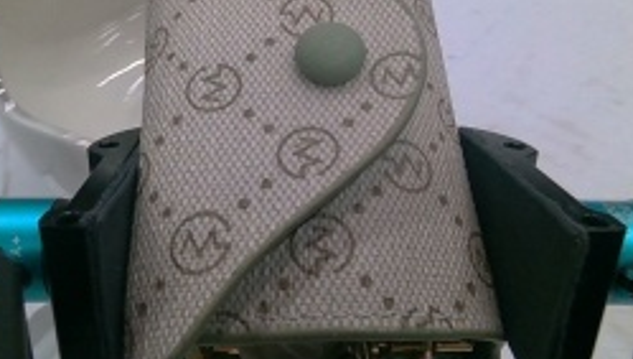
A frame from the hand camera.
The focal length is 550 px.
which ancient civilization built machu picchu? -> the inca
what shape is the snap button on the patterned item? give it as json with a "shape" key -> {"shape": "round"}
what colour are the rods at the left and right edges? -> teal blue
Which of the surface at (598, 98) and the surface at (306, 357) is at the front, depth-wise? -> the surface at (306, 357)
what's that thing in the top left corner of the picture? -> a shiny white dish or bowl
